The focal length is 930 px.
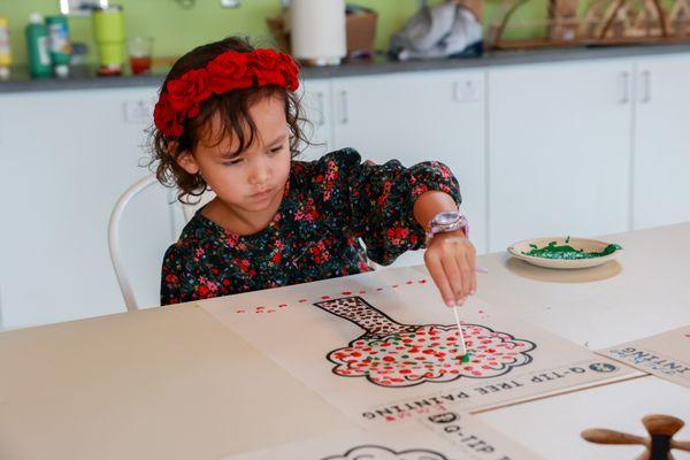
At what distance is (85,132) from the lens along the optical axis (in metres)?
2.80

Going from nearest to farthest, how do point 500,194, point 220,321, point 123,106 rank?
point 220,321 < point 123,106 < point 500,194

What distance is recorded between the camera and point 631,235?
5.05 ft

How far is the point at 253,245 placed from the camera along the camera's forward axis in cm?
152

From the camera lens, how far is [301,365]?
1013 millimetres

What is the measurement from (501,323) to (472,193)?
2182mm

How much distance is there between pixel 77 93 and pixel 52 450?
209 centimetres

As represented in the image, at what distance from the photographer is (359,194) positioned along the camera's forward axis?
4.95 ft

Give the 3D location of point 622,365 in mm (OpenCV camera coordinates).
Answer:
(291, 142, 977)

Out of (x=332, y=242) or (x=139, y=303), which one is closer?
(x=332, y=242)

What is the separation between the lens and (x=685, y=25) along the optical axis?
377cm

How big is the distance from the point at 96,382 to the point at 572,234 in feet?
9.00

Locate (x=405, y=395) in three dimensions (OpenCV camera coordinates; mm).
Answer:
(59, 162, 916)

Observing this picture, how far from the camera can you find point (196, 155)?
1410mm

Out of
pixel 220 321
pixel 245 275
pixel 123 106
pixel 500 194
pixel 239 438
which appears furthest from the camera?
pixel 500 194

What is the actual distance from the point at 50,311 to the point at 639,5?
2.66m

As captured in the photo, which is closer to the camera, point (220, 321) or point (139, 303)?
point (220, 321)

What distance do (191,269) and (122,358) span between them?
0.44 metres

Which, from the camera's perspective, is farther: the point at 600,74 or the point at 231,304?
the point at 600,74

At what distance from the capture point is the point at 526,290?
1259mm

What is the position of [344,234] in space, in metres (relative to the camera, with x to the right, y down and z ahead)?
(0.00, 0.01, 1.58)

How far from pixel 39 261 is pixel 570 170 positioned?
1881 millimetres

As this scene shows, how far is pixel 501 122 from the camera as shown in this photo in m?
3.27
